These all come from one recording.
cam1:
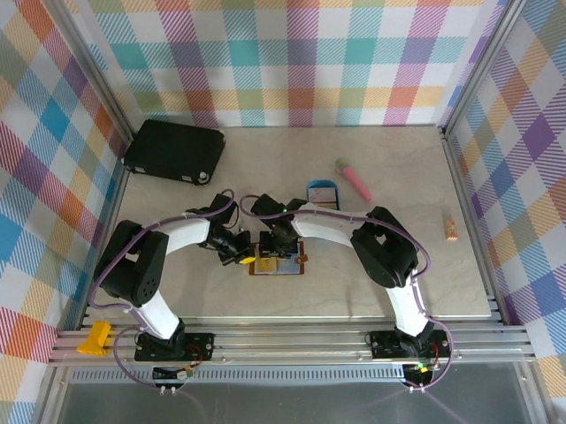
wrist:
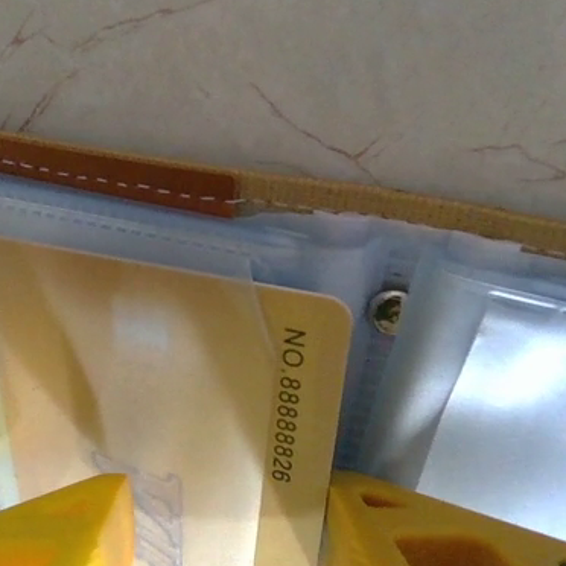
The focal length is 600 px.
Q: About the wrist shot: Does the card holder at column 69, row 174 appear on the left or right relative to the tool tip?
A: left
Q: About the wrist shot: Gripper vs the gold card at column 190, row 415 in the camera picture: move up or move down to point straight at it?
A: up
